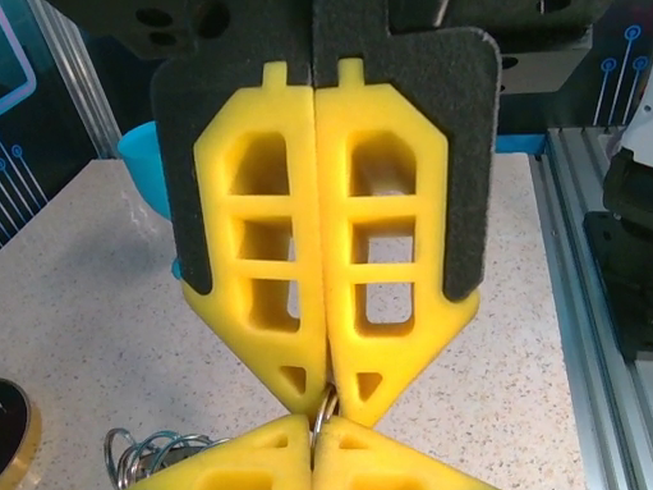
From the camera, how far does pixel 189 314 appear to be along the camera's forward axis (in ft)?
1.73

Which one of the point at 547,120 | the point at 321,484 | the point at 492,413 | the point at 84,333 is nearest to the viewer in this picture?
the point at 321,484

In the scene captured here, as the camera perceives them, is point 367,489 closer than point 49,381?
Yes

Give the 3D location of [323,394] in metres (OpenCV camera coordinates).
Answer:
(-0.001, 0.027, 0.089)

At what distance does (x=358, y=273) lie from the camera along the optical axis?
0.264ft

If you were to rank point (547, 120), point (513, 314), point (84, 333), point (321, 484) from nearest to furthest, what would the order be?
point (321, 484)
point (513, 314)
point (84, 333)
point (547, 120)

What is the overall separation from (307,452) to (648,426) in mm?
399

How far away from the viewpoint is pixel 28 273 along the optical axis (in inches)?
24.43

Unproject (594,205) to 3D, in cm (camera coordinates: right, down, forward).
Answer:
(30.9, -4.5, 58.3)

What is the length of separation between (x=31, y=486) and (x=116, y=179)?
0.51 metres

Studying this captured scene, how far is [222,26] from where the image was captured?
8.0 cm

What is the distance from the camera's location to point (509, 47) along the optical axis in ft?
0.34

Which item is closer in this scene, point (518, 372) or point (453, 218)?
point (453, 218)

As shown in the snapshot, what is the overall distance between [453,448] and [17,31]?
790mm

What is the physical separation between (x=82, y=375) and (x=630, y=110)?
757 mm

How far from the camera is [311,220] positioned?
78 millimetres

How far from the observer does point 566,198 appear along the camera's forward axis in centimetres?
59.9

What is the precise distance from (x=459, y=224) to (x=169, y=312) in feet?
1.65

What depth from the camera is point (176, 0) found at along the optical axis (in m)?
0.09

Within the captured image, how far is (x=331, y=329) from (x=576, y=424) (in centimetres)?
37.8

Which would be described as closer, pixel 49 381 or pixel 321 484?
pixel 321 484

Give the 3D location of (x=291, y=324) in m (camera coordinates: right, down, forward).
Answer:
(-0.006, 0.014, 0.090)

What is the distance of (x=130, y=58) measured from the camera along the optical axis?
31.24 inches
